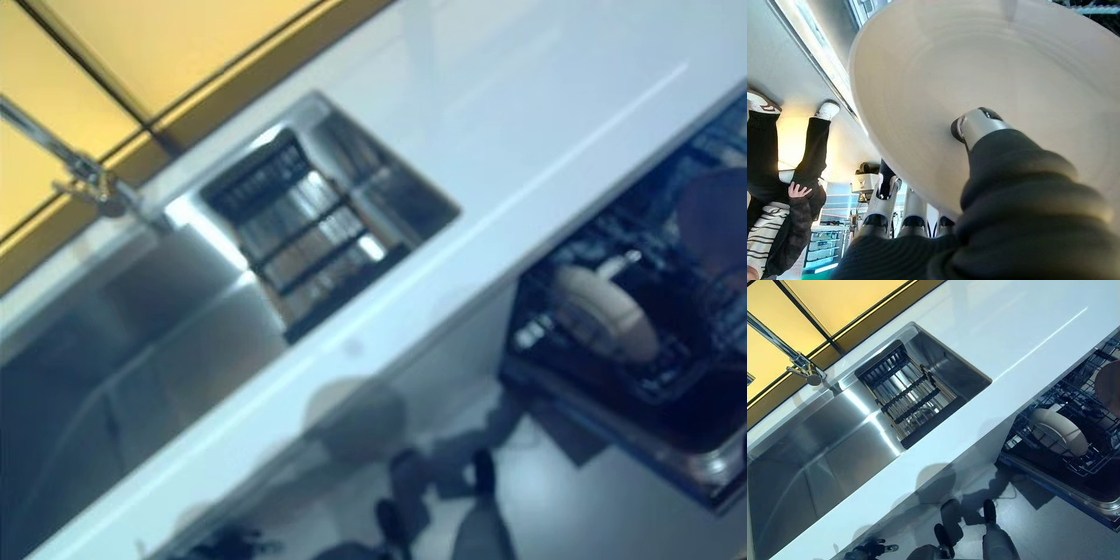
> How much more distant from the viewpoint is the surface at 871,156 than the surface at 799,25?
about 1.538 m
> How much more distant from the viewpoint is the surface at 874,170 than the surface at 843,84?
about 1.610 m
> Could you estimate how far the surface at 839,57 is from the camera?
about 0.256 m
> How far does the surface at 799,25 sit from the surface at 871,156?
about 1.619 m
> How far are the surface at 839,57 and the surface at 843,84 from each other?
about 0.048 m
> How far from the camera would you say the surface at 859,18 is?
about 0.236 m
